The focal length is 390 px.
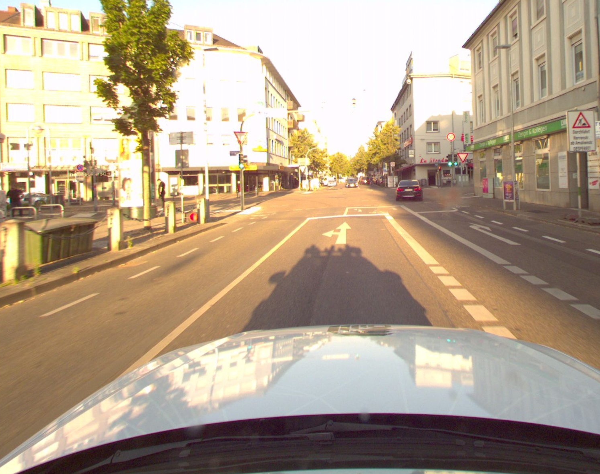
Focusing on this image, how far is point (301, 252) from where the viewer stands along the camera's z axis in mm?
8367

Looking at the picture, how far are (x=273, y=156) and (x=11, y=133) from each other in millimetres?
26347

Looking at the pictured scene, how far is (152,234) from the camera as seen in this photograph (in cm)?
1267

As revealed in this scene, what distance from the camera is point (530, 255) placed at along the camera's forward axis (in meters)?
7.26

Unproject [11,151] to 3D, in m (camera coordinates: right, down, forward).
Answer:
(-26.48, -8.20, 39.70)

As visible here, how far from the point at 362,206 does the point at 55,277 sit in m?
15.0

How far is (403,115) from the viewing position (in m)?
64.4

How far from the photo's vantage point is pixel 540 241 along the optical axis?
8961 millimetres

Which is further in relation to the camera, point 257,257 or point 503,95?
point 503,95

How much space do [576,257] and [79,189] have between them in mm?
44715

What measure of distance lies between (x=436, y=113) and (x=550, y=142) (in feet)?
131

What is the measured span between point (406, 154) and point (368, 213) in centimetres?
5191

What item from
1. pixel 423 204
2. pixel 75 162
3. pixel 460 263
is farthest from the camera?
pixel 75 162

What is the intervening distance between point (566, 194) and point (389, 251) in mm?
11867

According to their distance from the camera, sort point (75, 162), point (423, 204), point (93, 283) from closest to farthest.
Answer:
point (93, 283) → point (423, 204) → point (75, 162)

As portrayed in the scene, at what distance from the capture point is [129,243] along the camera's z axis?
438 inches

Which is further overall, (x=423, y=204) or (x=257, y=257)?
(x=423, y=204)

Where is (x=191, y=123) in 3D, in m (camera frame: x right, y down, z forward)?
(-11.58, -12.29, 43.15)

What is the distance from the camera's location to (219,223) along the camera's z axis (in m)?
16.0

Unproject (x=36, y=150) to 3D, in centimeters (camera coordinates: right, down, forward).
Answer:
(-2462, -838, 4004)

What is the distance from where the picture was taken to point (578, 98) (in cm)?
1339

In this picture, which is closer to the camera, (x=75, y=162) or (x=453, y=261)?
(x=453, y=261)

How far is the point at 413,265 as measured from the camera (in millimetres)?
6712
